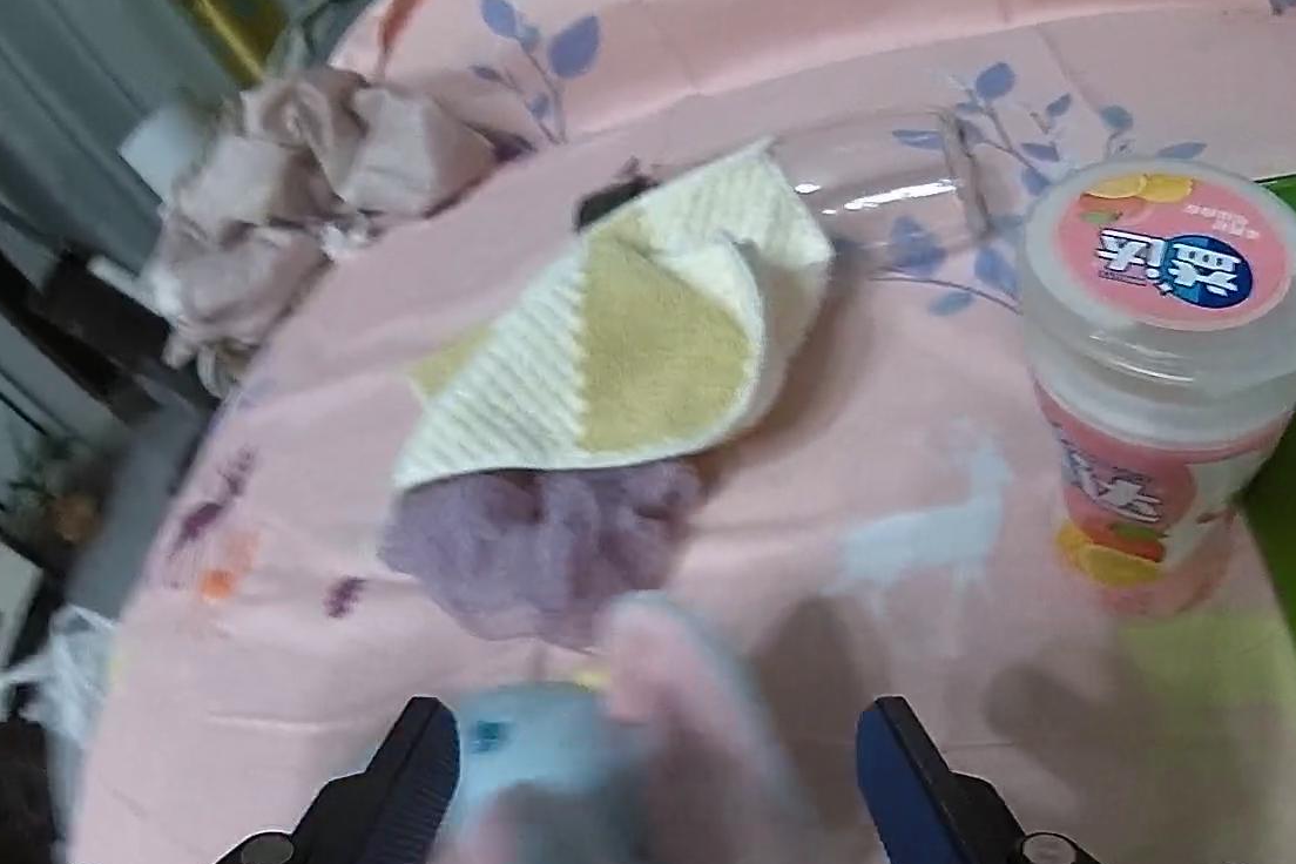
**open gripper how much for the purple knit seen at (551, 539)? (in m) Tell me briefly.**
The purple knit seen at (551, 539) is roughly 0.053 m across.

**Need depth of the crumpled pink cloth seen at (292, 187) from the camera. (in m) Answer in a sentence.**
In camera coordinates, the crumpled pink cloth seen at (292, 187) has a depth of 0.505 m.

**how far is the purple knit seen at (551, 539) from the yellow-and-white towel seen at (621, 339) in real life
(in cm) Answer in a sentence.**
Taking depth into account, the yellow-and-white towel seen at (621, 339) and the purple knit seen at (551, 539) are 6.9 cm apart.

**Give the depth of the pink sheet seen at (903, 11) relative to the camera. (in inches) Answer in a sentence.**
Relative to the camera, the pink sheet seen at (903, 11) sits at a depth of 15.5 in.

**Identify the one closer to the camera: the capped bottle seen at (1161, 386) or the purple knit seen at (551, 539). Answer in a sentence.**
Comparing how far the capped bottle seen at (1161, 386) and the purple knit seen at (551, 539) are from the camera, the nearer is the capped bottle.

